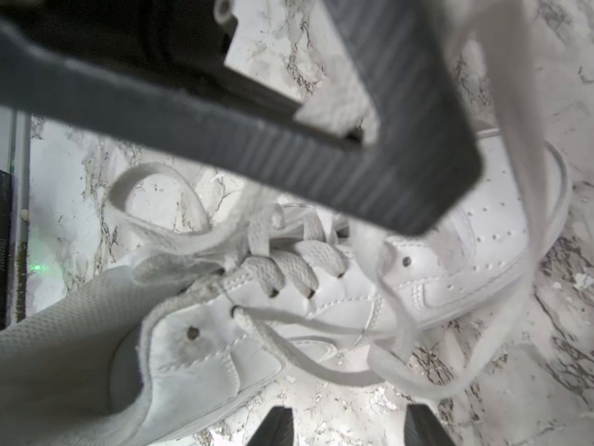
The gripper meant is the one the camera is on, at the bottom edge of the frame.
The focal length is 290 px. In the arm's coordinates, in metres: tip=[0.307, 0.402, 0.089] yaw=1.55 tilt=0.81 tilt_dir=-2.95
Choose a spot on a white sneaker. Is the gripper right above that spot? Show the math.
White sneaker: at (141, 359)
Spot straight below the gripper: (373, 399)
Error right in the picture ≈ -0.061 m
Error up in the picture ≈ 0.019 m
Picture right, in the arm's axes = (cos(yaw), sin(yaw)) = (cos(1.55), sin(1.55)) = (0.021, 1.000)
Picture up, in the arm's axes = (-sin(yaw), cos(yaw)) = (-1.000, 0.021)
Move = error right × picture right + error up × picture up = -0.061 × (0.021, 1.000) + 0.019 × (-1.000, 0.021) = (-0.020, -0.061) m
New position = tip + move = (0.307, 0.402) + (-0.020, -0.061) = (0.287, 0.341) m
Distance to move = √((-0.020)² + (-0.061)²) = 0.064 m
Lined up (within 0.02 m)? 0.064 ≥ 0.02, so no
